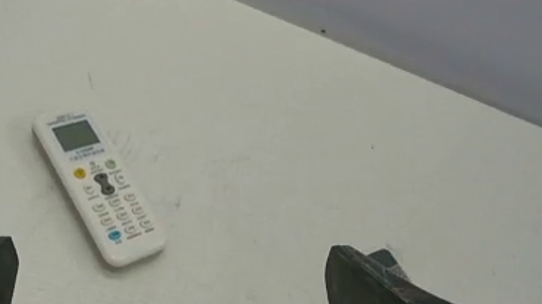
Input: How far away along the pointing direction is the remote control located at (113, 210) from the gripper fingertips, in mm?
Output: Close to 161 millimetres.
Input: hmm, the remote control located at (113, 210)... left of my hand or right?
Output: Pretty sure it's left.
